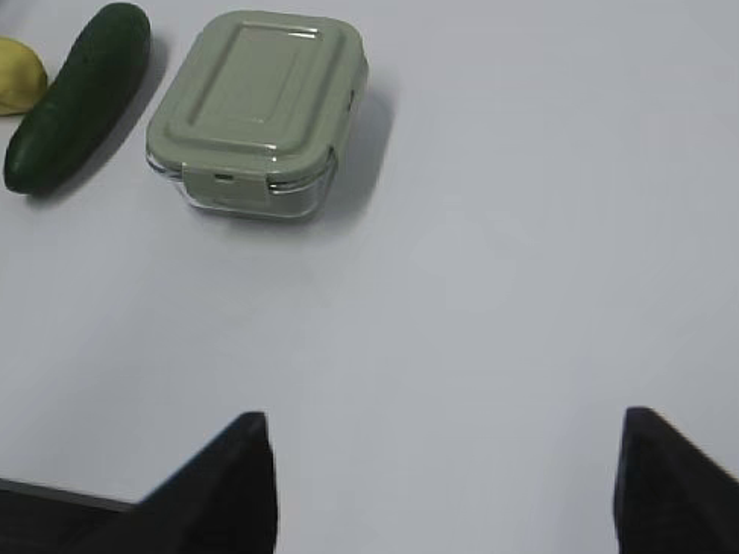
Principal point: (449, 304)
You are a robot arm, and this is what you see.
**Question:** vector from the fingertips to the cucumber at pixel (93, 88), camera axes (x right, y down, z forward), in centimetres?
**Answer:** (-21.7, -15.8, 33.9)

